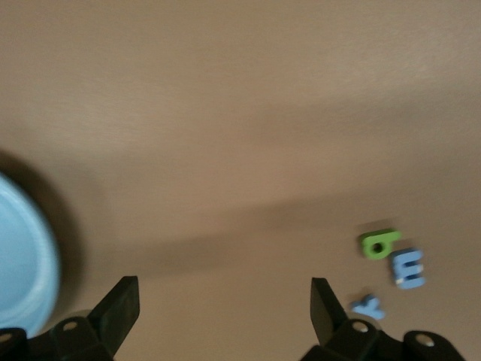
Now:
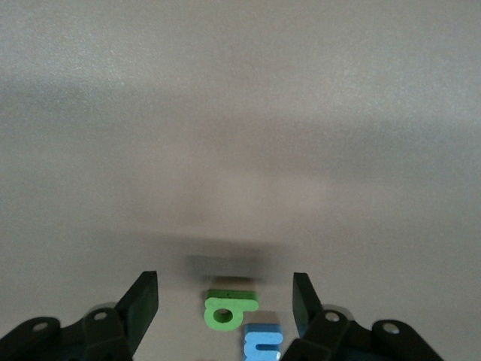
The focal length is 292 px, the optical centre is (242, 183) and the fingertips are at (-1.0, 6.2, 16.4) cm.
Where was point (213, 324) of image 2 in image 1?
[371, 256]
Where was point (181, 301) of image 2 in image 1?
[340, 249]
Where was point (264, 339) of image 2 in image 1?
[407, 258]
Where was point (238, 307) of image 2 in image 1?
[387, 239]
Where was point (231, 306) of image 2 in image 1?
[382, 239]
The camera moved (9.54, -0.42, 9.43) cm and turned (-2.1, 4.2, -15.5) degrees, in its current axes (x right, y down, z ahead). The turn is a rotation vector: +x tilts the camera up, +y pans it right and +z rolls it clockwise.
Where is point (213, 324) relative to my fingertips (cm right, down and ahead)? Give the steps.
In image 1: (371, 256)
Lens distortion: small
With the camera's turn undone = (371, 256) rotated by (2.1, -4.2, 15.5) degrees = (324, 271)
Disparity in x = 324 − 213 = 111 px
Pixels from centre = 324 − 242 = 82 px
Depth = (focal length × move right − pixels from centre × move ahead) / disparity = (292 × 9.54 − 82 × 9.43) / 111 = (2785.68 − 773.26) / 111 = 2012.42 / 111 = 18.1 cm
Right of the camera = (x − centre x) × depth / focal length = (213 − 242) × 18.1 / 292 = -1.8 cm
Down from the camera = (y − centre y) × depth / focal length = (324 − 183) × 18.1 / 292 = 8.7 cm
From the fingertips = (right, down, depth) − fingertips = (-1.8, 8.7, 18.1) − (-1.0, 6.2, 16.4) = (-0.8, 2.5, 1.7) cm
Would closing now pinch that exact spot? no
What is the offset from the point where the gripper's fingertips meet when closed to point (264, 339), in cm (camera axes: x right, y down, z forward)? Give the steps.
In image 1: (407, 258)
Lens distortion: small
With the camera's turn undone = (407, 258) rotated by (2.1, -4.2, 15.5) degrees = (355, 281)
Disparity in x = 355 − 264 = 91 px
Pixels from centre = 355 − 242 = 113 px
Depth = (focal length × move right − pixels from centre × move ahead) / disparity = (292 × 9.54 − 113 × 9.43) / 91 = (2785.68 − 1065.59) / 91 = 1720.09 / 91 = 18.9 cm
Right of the camera = (x − centre x) × depth / focal length = (264 − 242) × 18.9 / 292 = 1.4 cm
Down from the camera = (y − centre y) × depth / focal length = (339 − 183) × 18.9 / 292 = 10.1 cm
From the fingertips = (right, down, depth) − fingertips = (1.4, 10.1, 18.9) − (-1.0, 6.2, 16.4) = (2.4, 3.9, 2.5) cm
Would closing now pinch that exact spot? no
